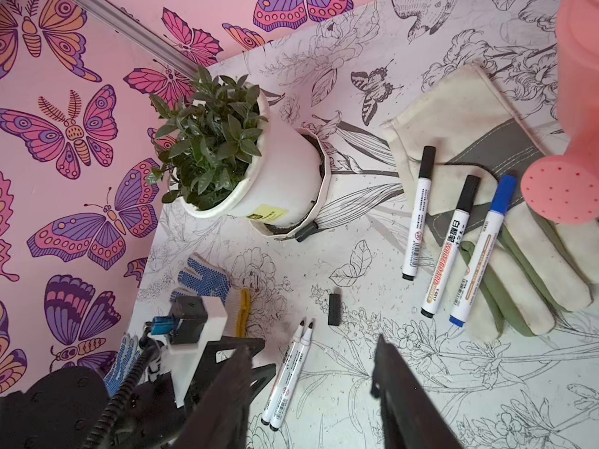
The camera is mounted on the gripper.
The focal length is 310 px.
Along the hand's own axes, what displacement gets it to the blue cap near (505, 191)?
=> Measured from the fingertips in gripper coordinates, the blue cap near (505, 191) lies 18.2 cm right, 4.1 cm down and 18.7 cm forward.
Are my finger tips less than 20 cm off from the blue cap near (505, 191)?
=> no
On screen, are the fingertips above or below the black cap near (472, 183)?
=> In the camera image, the fingertips are below the black cap near (472, 183).
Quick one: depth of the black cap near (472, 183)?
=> The estimated depth of the black cap near (472, 183) from the camera is 29.8 cm.
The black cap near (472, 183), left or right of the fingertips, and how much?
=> The left/right displacement of the black cap near (472, 183) relative to the tool tip is 16.0 cm right.
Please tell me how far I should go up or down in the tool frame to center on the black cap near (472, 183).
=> In the gripper's frame, the vertical correction needed to align with the black cap near (472, 183) is 4.2 cm down.
